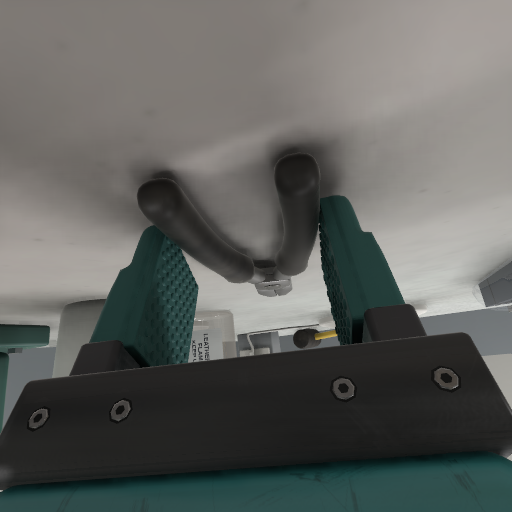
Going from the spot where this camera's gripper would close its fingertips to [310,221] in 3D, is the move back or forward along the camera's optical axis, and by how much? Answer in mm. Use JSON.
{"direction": "back", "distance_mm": 21}

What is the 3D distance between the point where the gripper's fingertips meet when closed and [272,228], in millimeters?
24

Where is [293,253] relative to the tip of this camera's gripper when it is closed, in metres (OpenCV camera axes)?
(0.018, 0.002, 0.012)

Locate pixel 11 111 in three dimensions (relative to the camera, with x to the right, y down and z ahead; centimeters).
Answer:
(-5.1, -3.0, 6.9)

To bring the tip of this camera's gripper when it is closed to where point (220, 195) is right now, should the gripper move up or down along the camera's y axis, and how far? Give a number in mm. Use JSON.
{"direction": "up", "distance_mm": 18}

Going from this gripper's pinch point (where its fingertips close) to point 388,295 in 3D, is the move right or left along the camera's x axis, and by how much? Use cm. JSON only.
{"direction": "right", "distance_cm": 3.4}

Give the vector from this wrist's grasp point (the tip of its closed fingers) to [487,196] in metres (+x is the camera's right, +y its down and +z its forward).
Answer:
(0.103, -0.023, 0.011)

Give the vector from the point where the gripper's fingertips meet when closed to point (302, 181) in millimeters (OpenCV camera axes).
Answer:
(14, -17, -44)

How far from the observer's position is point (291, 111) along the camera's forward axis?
3.07 inches

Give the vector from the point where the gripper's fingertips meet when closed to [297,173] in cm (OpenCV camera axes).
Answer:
(1.3, -1.9, -4.4)

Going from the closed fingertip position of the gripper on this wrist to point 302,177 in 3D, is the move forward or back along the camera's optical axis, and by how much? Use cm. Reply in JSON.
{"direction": "back", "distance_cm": 4.4}

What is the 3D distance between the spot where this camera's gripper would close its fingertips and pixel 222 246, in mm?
17

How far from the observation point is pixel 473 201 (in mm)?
147

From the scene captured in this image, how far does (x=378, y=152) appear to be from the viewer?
0.099m

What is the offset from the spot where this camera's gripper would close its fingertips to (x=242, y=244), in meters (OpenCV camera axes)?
(-0.005, -0.003, 0.037)

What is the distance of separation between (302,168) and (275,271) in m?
0.113

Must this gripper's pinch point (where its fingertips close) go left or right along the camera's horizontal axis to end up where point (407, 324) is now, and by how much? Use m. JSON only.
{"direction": "right", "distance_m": 0.035}

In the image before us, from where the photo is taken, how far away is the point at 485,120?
9.0 cm
